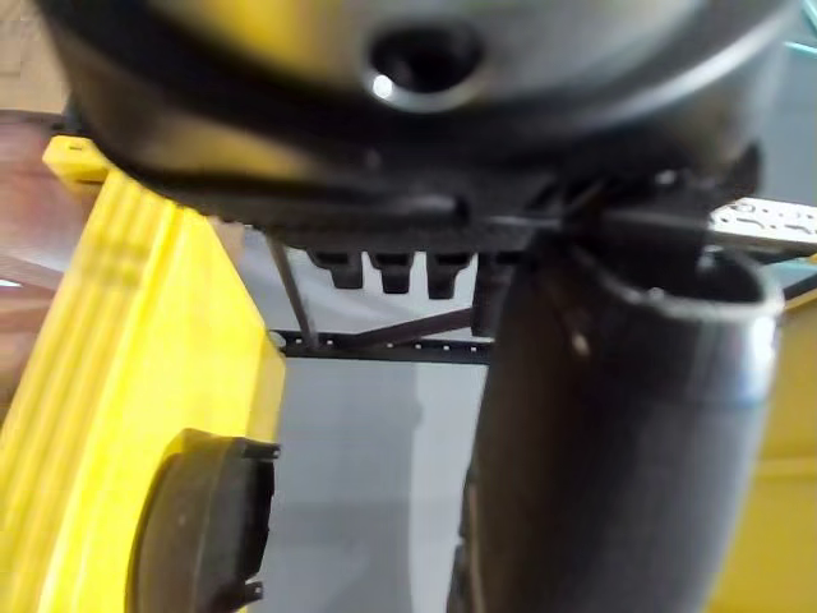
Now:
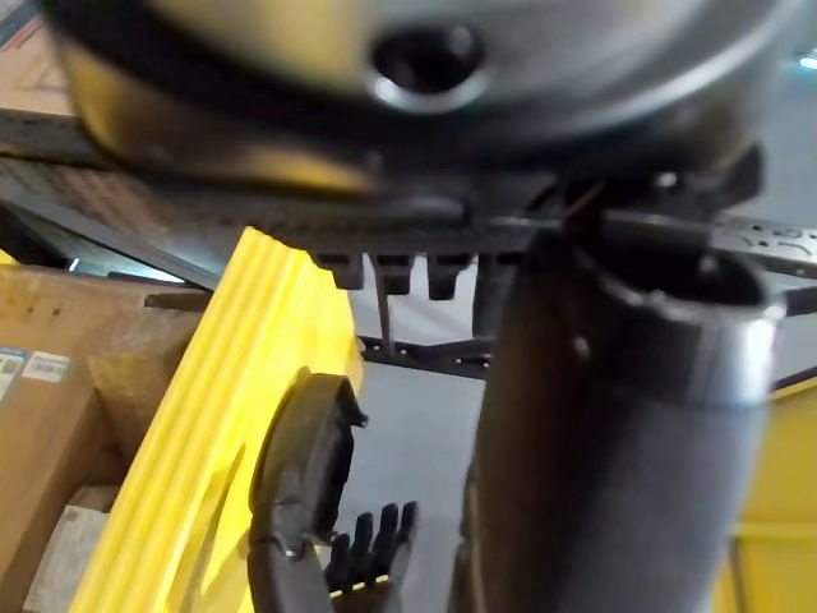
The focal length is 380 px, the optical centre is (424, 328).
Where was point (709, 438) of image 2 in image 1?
on the gripper
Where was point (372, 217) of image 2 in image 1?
on the gripper
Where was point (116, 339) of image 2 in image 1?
out of view
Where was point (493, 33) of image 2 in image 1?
on the gripper
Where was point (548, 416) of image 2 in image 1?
on the gripper
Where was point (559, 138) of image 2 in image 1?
on the gripper
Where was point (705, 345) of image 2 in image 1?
on the gripper
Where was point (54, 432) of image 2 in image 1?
out of view
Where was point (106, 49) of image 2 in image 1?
on the gripper
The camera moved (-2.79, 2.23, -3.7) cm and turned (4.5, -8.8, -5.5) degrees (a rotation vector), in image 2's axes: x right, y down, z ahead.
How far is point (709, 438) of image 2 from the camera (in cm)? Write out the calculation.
In image 1: it moves with the camera, so can't triangulate
Depth by eye ≈ 4.4 cm
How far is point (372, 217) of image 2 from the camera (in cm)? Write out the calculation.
In image 1: it moves with the camera, so can't triangulate
Depth by eye ≈ 5.7 cm
